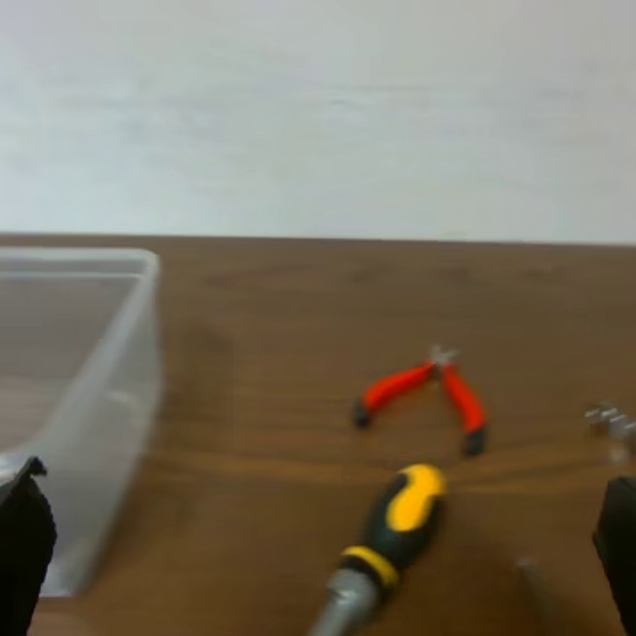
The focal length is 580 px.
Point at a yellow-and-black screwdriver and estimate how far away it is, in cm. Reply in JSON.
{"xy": [401, 523], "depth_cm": 26.8}
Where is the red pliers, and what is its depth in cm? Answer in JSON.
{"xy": [440, 370], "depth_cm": 40.8}
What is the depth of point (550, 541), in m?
0.291
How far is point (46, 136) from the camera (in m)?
0.573
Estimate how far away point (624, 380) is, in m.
0.406
